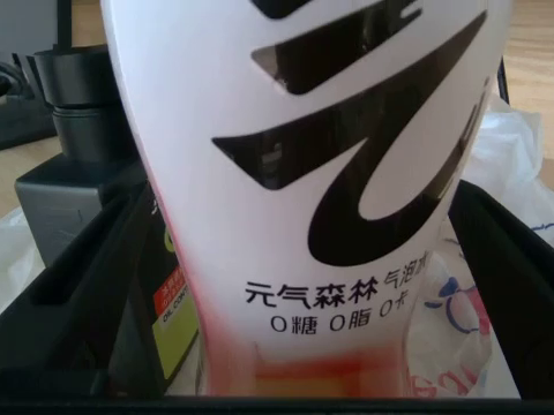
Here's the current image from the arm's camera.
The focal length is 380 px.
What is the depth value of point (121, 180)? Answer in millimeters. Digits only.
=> 120
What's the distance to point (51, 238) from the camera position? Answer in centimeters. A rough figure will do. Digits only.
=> 13
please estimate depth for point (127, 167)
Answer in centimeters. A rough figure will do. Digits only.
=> 12
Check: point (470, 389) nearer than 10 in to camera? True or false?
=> true
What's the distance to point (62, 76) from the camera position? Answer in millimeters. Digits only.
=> 114
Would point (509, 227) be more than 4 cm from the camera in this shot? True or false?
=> true
